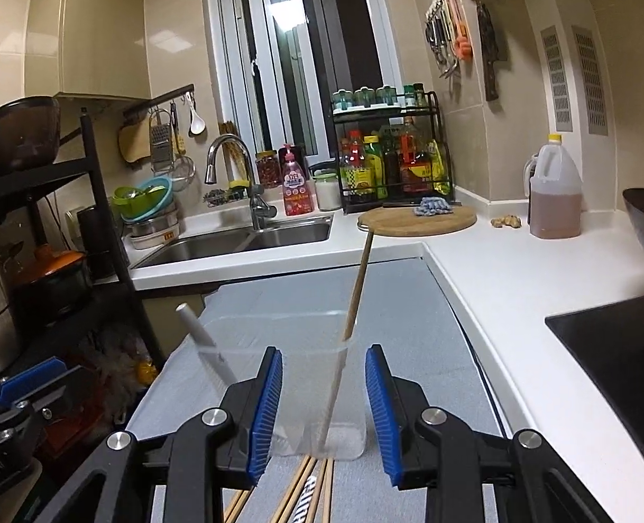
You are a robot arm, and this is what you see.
Q: Tell me how far into the scene the white handle seen at (203, 341) sits, measured from the camera.
A: 26.6 cm
Q: how far away is the surface at (409, 431) from the camera in this shot
A: 7.2 cm
Q: which of the surface at (548, 245) and the surface at (275, 8) does the camera see from farther away
A: The surface at (275, 8)
Q: Give me the range from the camera to the surface at (515, 248).
A: 61.1 cm
Q: The surface at (553, 194) — depth?
A: 59.2 cm
Q: the depth at the surface at (560, 93)?
A: 59.3 cm
Q: Less than 20 cm from the camera: is that where the surface at (573, 253) is? Answer yes or no.
A: No
Q: Measure the surface at (409, 431) to the white handle seen at (203, 341), straight line.
A: 23.3 cm
